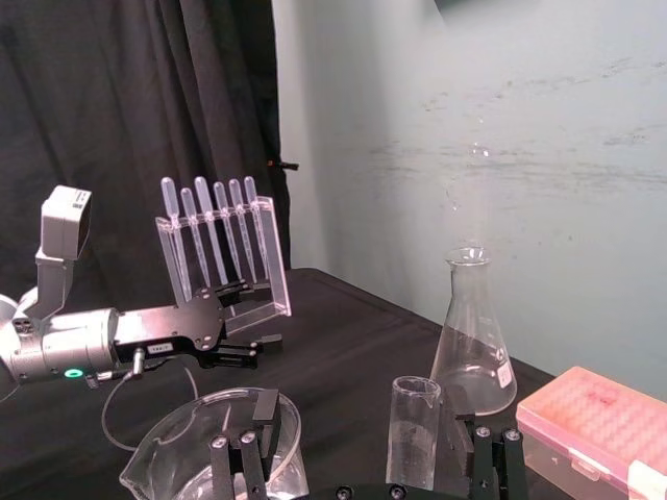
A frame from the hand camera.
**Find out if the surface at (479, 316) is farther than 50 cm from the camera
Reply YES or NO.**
NO

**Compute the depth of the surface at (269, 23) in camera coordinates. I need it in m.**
Looks like 1.123 m.

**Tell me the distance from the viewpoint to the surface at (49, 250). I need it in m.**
The depth is 0.296 m.

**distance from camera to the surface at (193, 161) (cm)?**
The surface at (193, 161) sits about 102.8 cm away.

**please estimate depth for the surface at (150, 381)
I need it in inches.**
It's 20.8 in away.

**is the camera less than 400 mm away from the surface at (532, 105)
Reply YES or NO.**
NO

